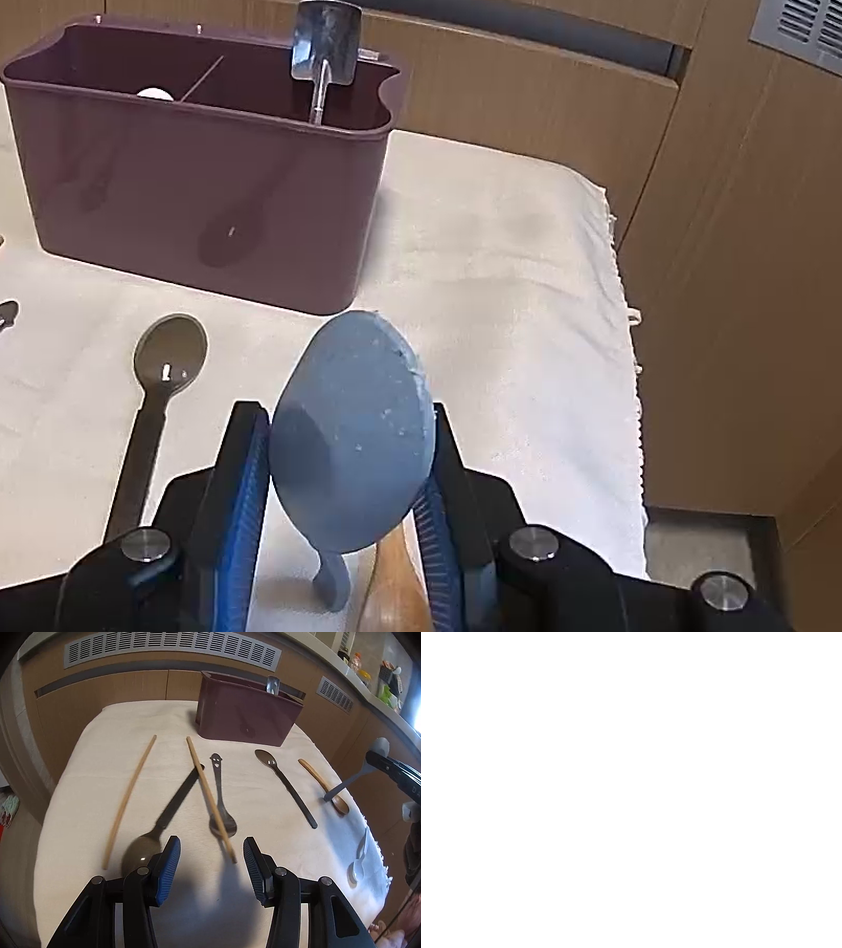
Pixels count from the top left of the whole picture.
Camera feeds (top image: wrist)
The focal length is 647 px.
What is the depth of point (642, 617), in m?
0.062
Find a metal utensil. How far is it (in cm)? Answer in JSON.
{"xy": [327, 47], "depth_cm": 29.9}
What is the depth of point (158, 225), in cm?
29.7
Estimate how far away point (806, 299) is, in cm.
47.5
